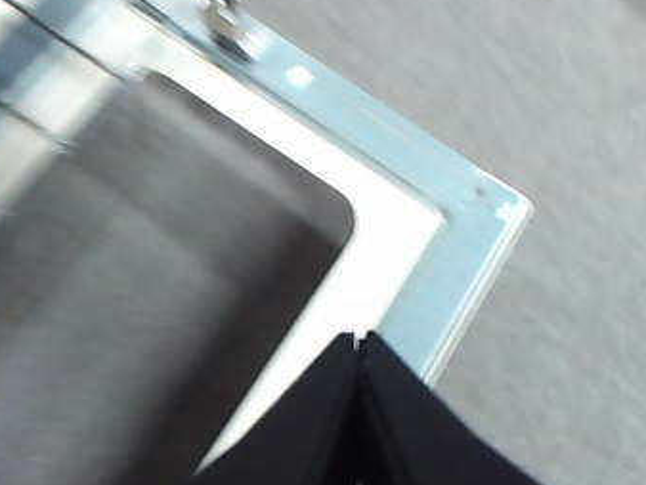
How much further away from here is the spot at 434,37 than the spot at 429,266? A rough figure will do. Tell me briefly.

8 centimetres more distance.

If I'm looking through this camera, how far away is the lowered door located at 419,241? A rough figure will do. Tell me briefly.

Roughly 27 centimetres.

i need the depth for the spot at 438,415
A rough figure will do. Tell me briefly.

10 centimetres or so.

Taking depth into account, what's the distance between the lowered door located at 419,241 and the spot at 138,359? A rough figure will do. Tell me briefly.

About 10 centimetres, straight-line.

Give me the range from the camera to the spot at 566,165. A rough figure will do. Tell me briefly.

Roughly 34 centimetres.

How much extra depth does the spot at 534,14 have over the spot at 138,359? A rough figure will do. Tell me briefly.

Around 7 centimetres, I think.

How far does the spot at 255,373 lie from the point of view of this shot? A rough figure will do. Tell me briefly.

Approximately 29 centimetres.

